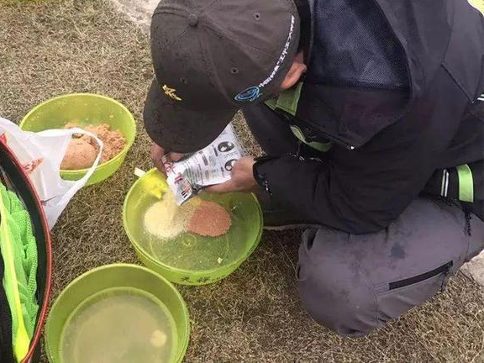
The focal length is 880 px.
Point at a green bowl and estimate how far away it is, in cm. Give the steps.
Location: (190, 245)
Opposite edges: (124, 223), (255, 247)
Span in the image = sqrt((255 - 124)^2 + (247 - 223)^2) = 133 px
Actual span: about 24.2 cm
Distance from the camera = focal length * actual span / span in the image = 880 * 24.2 / 133 = 160.1 cm
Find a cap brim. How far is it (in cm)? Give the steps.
Location: (181, 123)
Opposite edges: (143, 113), (221, 132)
Span in the image = sqrt((221 - 143)^2 + (132 - 113)^2) = 80 px
Actual span: about 11.5 cm
Distance from the camera = focal length * actual span / span in the image = 880 * 11.5 / 80 = 126.5 cm
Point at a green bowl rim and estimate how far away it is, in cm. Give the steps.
Location: (176, 269)
Opposite edges: (122, 222), (253, 250)
Span in the image = sqrt((253 - 122)^2 + (250 - 222)^2) = 134 px
Actual span: about 22.8 cm
Distance from the camera = focal length * actual span / span in the image = 880 * 22.8 / 134 = 149.7 cm
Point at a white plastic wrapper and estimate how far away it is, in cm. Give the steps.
Location: (204, 166)
Opposite edges: (171, 189), (239, 142)
Span in the image = sqrt((239 - 171)^2 + (189 - 142)^2) = 83 px
Actual span: about 14.3 cm
Distance from the camera = focal length * actual span / span in the image = 880 * 14.3 / 83 = 151.6 cm
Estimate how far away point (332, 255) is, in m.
1.428
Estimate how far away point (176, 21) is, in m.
1.124
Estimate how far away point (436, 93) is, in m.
1.202
